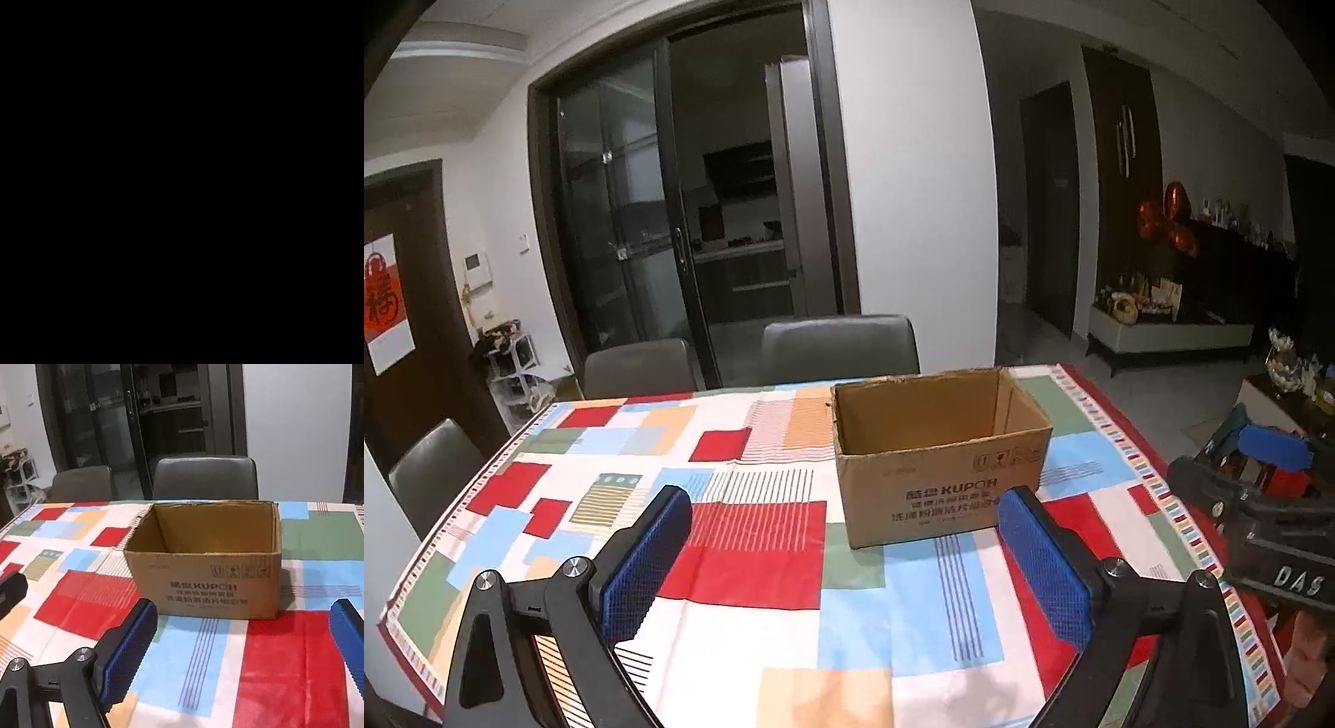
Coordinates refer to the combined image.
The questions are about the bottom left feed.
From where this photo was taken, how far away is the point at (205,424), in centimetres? 162.6cm from the camera.
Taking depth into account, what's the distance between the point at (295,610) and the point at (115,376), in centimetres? Around 177.5cm, point to point.
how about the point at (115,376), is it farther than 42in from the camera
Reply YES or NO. YES
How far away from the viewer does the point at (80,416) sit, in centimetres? Approximately 172.7cm.
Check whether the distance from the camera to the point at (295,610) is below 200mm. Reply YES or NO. NO
